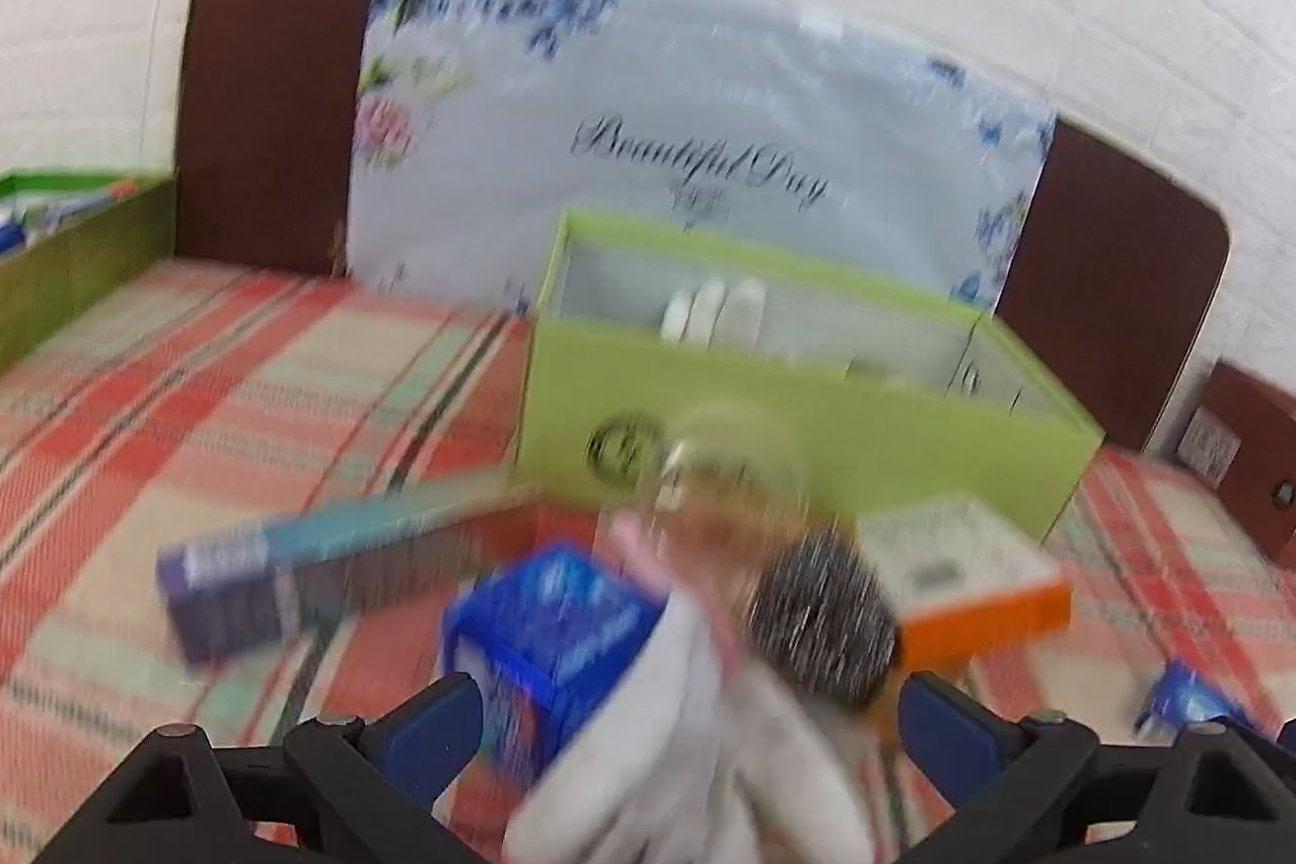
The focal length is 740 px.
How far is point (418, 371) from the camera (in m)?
0.38
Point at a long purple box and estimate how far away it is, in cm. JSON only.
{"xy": [335, 564], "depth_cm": 21.9}
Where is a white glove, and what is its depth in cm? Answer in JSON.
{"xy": [690, 771], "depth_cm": 18.0}
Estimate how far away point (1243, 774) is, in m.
0.07
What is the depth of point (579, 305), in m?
0.41
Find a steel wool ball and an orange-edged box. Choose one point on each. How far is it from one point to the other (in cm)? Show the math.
Steel wool ball: at (824, 613), depth ≈ 21.9 cm
Orange-edged box: at (967, 564), depth ≈ 26.0 cm
Difference in the image plane ≈ 6.4 cm
Depth difference = 26.0 - 21.9 = 4.1 cm
Distance = sqrt(difference in the image plane^2 + depth difference^2) = sqrt(6.4^2 + 4.1^2) = 7.6 cm
